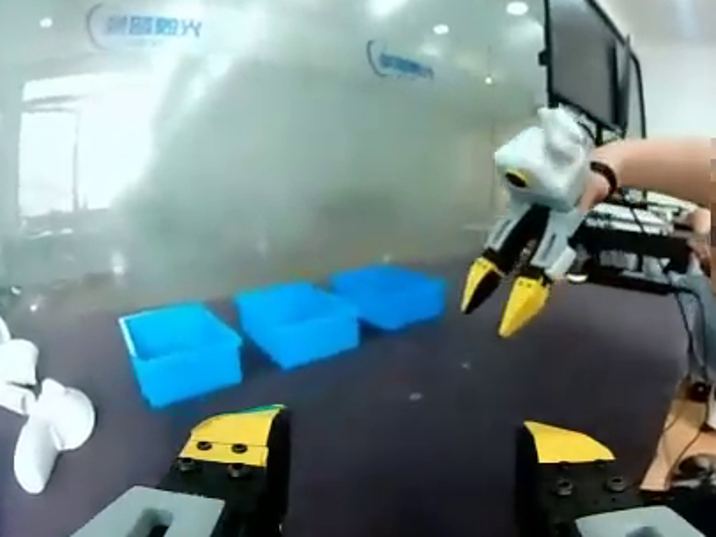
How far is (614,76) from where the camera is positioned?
3.015ft

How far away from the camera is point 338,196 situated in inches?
32.92

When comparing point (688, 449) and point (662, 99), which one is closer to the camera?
point (688, 449)

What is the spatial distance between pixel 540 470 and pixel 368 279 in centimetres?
57.4

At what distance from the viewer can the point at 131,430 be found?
277mm

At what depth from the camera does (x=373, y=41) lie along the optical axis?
0.80m

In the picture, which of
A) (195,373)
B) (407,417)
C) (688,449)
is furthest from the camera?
(688,449)

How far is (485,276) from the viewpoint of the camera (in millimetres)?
347

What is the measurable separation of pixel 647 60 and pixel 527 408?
3.90m

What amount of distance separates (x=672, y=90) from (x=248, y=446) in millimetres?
3981

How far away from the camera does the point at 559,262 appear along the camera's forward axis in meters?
0.29

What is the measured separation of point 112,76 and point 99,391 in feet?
1.68

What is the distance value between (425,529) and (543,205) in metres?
0.29

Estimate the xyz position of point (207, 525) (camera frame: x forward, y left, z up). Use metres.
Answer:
(0.055, 0.030, -0.048)

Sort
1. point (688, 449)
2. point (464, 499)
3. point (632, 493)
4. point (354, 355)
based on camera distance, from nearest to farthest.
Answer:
point (632, 493) < point (464, 499) < point (354, 355) < point (688, 449)

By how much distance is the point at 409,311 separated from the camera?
0.52 metres

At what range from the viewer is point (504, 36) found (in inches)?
43.94

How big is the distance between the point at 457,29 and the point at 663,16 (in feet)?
8.18

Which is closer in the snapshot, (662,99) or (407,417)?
(407,417)

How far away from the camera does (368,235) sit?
910 mm

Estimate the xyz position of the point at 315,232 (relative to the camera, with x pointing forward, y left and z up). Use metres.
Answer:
(0.817, 0.093, 0.079)

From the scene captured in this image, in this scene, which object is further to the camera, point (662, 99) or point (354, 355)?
point (662, 99)

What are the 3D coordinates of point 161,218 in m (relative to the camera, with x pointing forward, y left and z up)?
(0.612, 0.360, 0.087)
